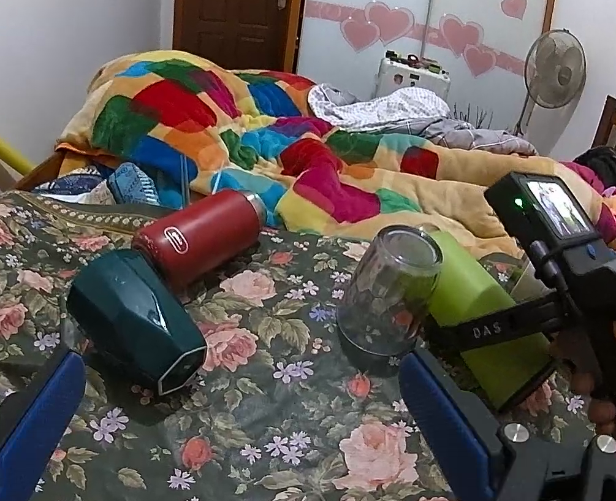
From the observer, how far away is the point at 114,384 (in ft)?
0.736

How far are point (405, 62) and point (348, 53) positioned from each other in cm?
37.9

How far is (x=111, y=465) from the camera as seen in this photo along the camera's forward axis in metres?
0.180

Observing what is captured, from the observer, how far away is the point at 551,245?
192 mm

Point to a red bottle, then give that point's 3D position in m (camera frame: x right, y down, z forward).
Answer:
(199, 237), at (-0.086, -0.011, 0.290)

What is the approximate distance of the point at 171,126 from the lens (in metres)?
0.626

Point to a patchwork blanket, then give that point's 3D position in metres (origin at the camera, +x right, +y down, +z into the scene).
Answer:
(242,126), at (-0.146, -0.288, 0.834)

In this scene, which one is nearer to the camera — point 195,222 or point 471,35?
point 195,222

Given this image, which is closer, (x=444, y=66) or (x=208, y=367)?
(x=208, y=367)

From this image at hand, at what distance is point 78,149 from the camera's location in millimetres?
670

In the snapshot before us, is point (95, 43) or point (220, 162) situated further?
point (95, 43)

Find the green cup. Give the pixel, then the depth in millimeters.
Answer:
[465,280], 290 millimeters

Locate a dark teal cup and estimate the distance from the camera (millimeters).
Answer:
(138, 322), 204 millimeters

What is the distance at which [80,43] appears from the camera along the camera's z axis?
4.530 ft

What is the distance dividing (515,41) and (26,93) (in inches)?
100.42

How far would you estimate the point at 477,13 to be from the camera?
169.5 centimetres

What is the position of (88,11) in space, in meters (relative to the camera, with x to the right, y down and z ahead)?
(-1.029, -1.199, 1.350)

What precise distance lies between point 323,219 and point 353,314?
0.298 metres

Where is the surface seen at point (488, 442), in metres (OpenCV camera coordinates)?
(0.043, 0.043, 0.071)

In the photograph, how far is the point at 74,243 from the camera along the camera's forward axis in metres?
0.442

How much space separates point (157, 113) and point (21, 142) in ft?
3.299
